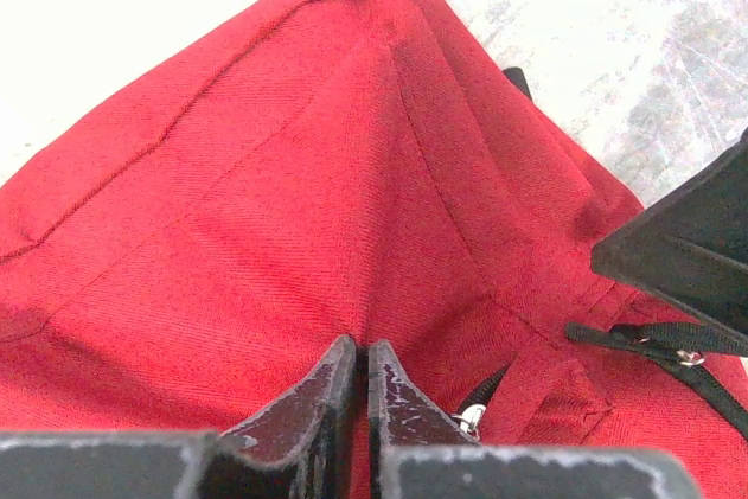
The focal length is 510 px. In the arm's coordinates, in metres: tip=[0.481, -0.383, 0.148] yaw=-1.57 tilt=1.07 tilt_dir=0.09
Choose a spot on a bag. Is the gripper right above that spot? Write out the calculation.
Bag: pixel (319, 189)
Where the gripper would land: (383, 353)
Error right in the image ≈ -0.026 m
Error up in the image ≈ 0.063 m
Image right, in the arm's axes = (cos(yaw), sin(yaw)) = (cos(-1.57), sin(-1.57)) = (0.001, -1.000)
Image up, in the arm's axes = (-sin(yaw), cos(yaw)) = (1.000, 0.001)
Move = error right × image right + error up × image up = -0.026 × (0.001, -1.000) + 0.063 × (1.000, 0.001) = (0.063, 0.026) m
Target = tip + move = (0.481, -0.383) + (0.063, 0.026) = (0.544, -0.357) m
Distance to move = √(0.063² + 0.026²) = 0.068 m
Lined up (within 0.02 m)? 0.068 ≥ 0.02, so no
